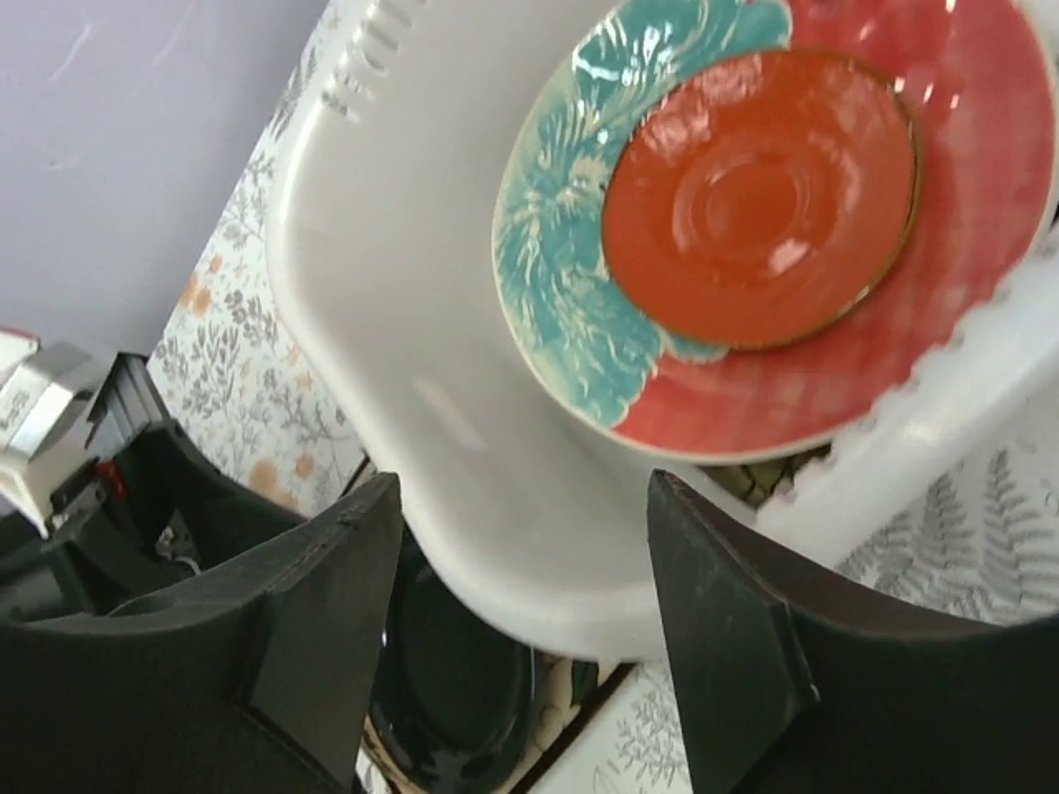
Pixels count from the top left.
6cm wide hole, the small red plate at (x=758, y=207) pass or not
no
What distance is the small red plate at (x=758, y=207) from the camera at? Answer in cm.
around 24.5cm
